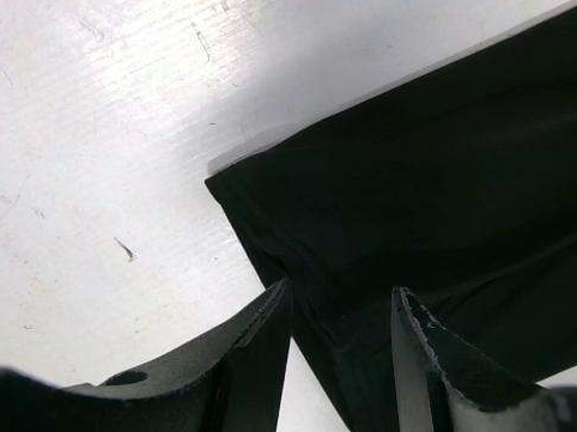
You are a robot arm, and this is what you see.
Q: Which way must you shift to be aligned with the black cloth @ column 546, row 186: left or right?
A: Confirmed: right.
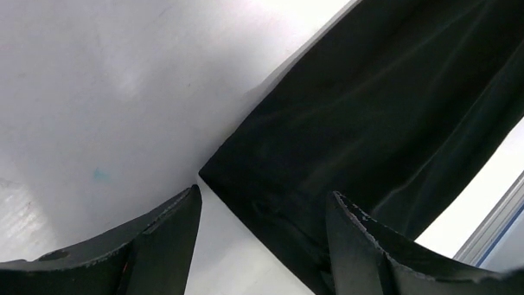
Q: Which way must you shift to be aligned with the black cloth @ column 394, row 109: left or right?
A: Confirmed: right.
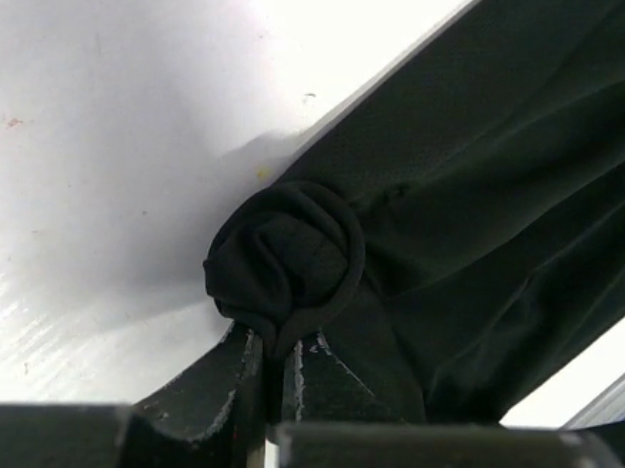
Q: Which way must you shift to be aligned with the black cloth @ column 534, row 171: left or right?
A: Confirmed: right.
